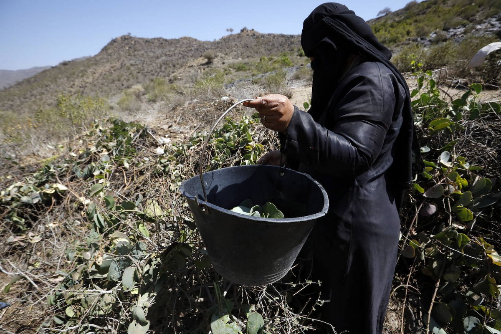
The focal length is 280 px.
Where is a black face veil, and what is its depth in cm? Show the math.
Location: (331, 62)
Endpoints: (316, 8), (411, 183)
Span in the image = √((411 - 316)² + (183 - 8)²) = 199 px
True span ≈ 60.2 cm
Distance from the camera = focal length × true span / span in the image = 280 × 60.2 / 199 = 84.7 cm
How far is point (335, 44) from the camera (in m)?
0.822
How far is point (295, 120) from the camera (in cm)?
68.3
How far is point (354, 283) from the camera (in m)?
0.913
